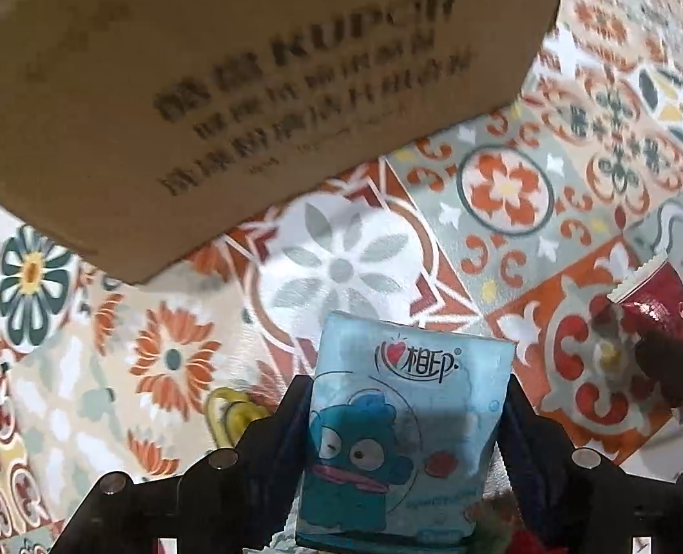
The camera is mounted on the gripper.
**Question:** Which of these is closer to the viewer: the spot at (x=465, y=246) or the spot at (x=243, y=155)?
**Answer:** spot at (x=243, y=155)

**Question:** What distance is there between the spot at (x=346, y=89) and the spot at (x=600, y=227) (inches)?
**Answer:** 5.7

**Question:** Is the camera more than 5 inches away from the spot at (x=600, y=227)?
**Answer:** yep

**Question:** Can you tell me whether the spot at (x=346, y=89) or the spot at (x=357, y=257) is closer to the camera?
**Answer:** spot at (x=346, y=89)

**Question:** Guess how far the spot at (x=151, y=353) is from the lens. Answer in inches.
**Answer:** 7.0

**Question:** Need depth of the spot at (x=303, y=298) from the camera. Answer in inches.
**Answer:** 7.0

